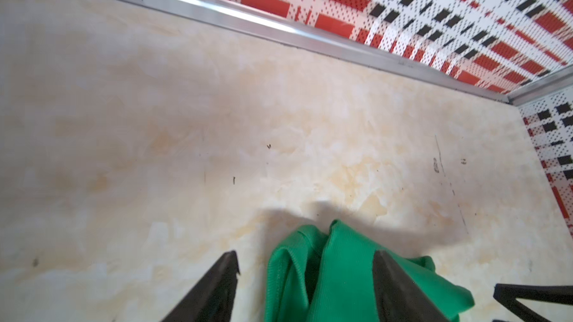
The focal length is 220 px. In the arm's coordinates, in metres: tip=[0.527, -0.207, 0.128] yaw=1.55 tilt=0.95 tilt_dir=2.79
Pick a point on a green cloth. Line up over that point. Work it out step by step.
Green cloth: at (321, 298)
Spot straight below the gripper: (248, 254)
Gap right in the picture ~ 0.053 m
Gap up in the picture ~ -0.029 m
Picture right, in the arm's axes = (cos(yaw), sin(yaw)) = (cos(1.55), sin(1.55)) = (0.021, 1.000)
Picture up, in the arm's axes = (-sin(yaw), cos(yaw)) = (-1.000, 0.021)
Move = gap right * picture right + gap up * picture up = 0.053 * (0.021, 1.000) + (-0.029) * (-1.000, 0.021) = (0.030, 0.052) m
Goal = tip + move = (0.527, -0.207) + (0.030, 0.052) = (0.557, -0.155) m
Length of the move = sqrt(0.030**2 + 0.052**2) = 0.060 m
Lined up already (within 0.02 m)? 0.060 >= 0.02, so no
